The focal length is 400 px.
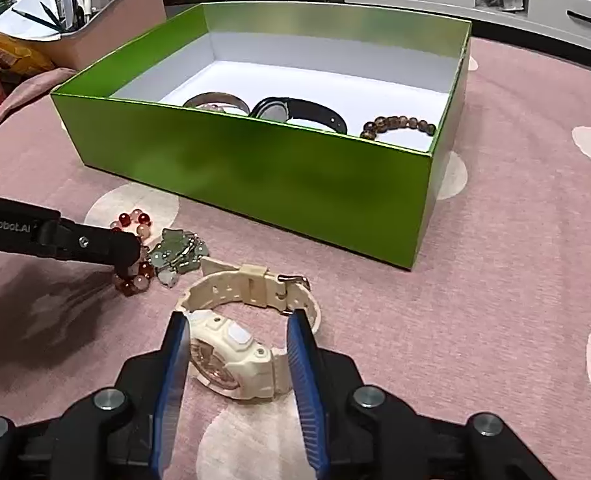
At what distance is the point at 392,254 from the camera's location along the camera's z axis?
20.6 centimetres

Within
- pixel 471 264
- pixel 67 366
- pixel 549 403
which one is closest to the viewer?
pixel 549 403

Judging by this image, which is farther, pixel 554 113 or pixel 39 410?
pixel 554 113

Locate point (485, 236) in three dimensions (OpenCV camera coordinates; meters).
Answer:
(0.114, -0.001, 0.220)

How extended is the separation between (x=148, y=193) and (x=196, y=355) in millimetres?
154

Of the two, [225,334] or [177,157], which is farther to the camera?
[177,157]

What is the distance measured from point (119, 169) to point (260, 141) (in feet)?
0.477

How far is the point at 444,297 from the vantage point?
0.196 metres

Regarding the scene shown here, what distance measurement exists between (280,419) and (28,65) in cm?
57.3

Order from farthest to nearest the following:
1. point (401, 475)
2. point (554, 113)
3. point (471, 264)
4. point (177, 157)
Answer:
point (554, 113) → point (177, 157) → point (471, 264) → point (401, 475)

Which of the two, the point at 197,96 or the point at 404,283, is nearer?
the point at 404,283

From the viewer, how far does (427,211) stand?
0.637 feet

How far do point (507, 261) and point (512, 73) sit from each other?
26.5cm

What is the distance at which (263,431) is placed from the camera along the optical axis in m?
0.159

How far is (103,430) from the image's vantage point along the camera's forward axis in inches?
2.56

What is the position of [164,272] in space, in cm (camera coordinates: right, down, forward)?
(-7.3, 1.9, 21.5)

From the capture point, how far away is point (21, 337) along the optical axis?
0.635 feet

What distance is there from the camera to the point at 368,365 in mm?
177

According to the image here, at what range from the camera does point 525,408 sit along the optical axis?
0.495 feet

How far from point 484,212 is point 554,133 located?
0.137 metres

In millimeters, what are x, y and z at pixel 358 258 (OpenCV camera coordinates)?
(35, 10, 219)

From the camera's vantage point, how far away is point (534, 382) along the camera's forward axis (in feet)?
0.520

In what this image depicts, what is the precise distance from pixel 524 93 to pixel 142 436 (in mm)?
407
